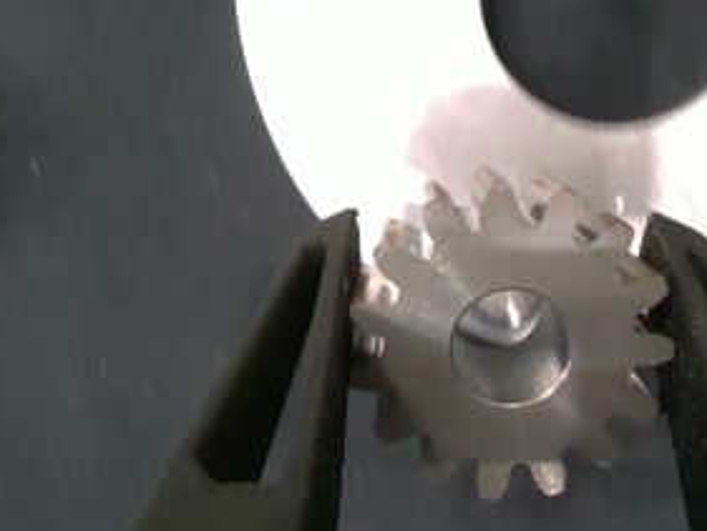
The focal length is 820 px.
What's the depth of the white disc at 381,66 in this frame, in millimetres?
146 millimetres.
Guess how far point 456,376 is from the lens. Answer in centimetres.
10.4 centimetres.
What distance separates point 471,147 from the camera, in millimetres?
147 millimetres.
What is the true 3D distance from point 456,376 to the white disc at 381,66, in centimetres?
6.6 centimetres.
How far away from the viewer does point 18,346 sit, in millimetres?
172 millimetres.
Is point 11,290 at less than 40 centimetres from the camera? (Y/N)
Y.
